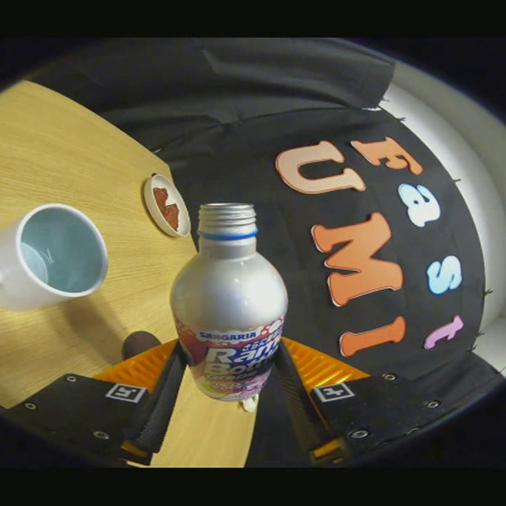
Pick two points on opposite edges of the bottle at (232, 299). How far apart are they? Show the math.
Actual span ≈ 6.0 cm
Endpoints: (173, 315), (284, 286)
Apparent span = √((284 − 173)² + (315 − 286)²) = 115 px
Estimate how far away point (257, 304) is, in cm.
10.4
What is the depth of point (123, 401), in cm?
6.3
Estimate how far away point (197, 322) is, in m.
0.106
